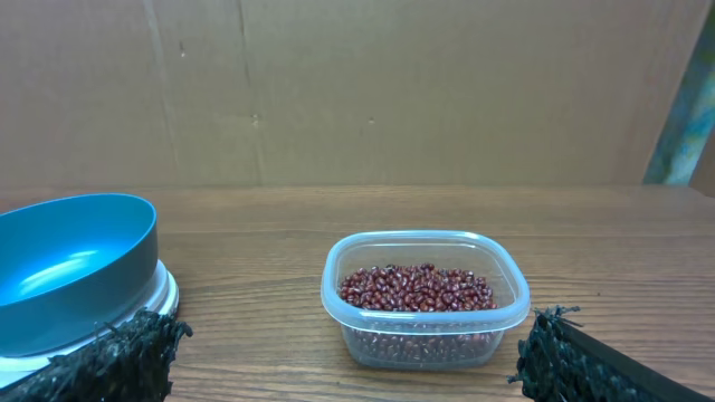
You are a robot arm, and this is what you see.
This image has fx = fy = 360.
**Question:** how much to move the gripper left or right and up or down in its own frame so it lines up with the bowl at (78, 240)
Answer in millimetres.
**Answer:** Left by 283 millimetres, then down by 119 millimetres.

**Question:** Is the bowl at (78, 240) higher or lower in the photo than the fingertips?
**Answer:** Higher.

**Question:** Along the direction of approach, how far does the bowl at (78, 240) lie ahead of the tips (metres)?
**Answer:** 0.242 metres.

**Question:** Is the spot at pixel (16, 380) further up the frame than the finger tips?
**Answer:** No.

